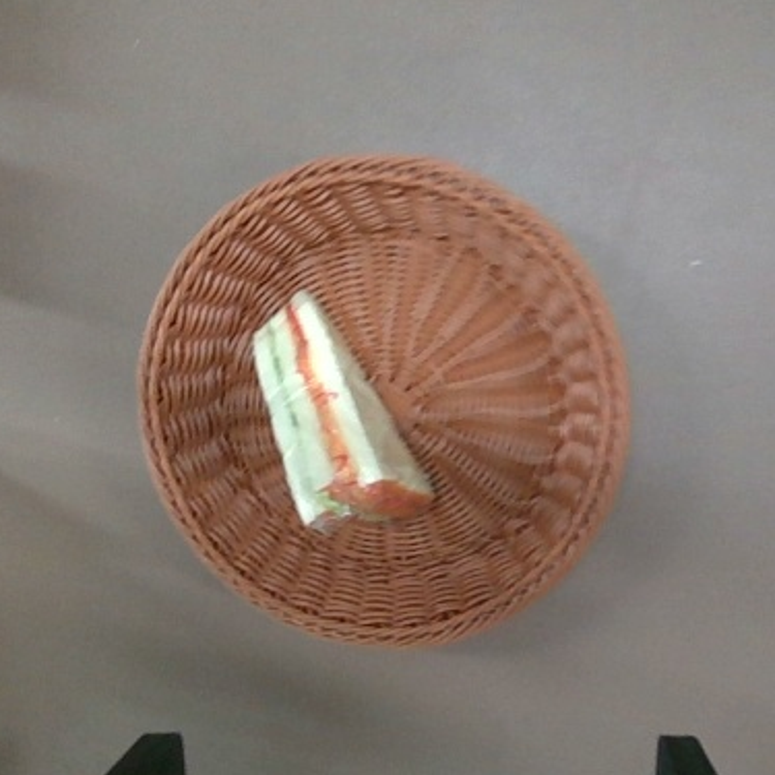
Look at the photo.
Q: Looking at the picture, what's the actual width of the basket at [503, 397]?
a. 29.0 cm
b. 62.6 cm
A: a. 29.0 cm
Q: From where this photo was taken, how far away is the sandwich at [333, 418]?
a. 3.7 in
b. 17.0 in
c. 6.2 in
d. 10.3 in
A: b. 17.0 in
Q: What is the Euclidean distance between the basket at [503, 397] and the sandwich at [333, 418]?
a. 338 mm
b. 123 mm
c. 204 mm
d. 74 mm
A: b. 123 mm
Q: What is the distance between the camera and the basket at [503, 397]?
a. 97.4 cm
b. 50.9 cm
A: b. 50.9 cm
